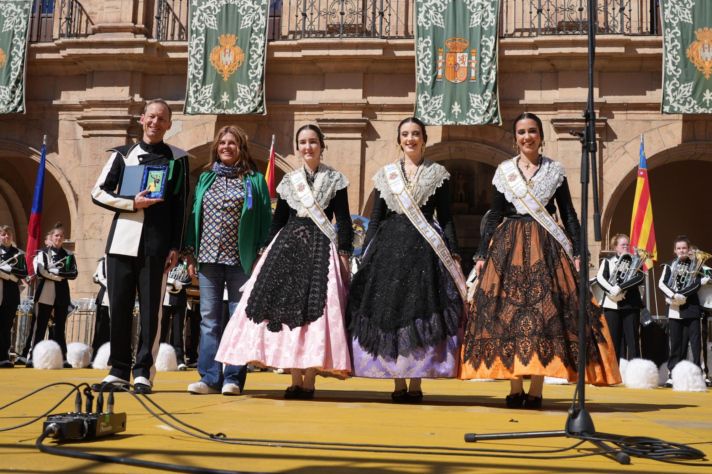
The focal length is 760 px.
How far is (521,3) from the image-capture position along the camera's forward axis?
13523 mm

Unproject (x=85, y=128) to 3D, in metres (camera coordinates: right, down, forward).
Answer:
(-4.83, -1.94, 13.58)

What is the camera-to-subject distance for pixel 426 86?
41.2 feet

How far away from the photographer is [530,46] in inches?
502

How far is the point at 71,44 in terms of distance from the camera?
1348 cm

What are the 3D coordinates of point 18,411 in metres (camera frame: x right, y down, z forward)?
(-1.53, 0.79, 3.45)

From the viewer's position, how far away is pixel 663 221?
52.6 feet

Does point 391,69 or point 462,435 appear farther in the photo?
point 391,69

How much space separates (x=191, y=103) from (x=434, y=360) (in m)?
9.81

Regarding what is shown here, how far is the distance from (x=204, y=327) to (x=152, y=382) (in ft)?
1.55

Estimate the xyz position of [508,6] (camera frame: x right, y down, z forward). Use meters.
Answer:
(2.73, -4.13, 13.62)

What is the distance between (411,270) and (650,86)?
9.77m

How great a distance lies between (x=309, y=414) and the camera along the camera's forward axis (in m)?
3.50

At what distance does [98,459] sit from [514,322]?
2.70 meters

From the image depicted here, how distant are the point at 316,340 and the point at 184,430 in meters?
1.77

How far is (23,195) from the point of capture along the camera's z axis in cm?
1691

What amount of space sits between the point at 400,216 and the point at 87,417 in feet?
8.82

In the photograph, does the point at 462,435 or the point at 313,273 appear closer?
the point at 462,435

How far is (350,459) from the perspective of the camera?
87.5 inches

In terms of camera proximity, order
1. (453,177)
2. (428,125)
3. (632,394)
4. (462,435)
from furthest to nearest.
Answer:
(453,177)
(428,125)
(632,394)
(462,435)

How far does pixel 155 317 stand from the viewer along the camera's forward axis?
4.78m

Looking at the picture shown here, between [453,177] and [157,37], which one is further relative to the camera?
[453,177]

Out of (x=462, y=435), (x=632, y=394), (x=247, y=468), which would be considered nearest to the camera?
(x=247, y=468)
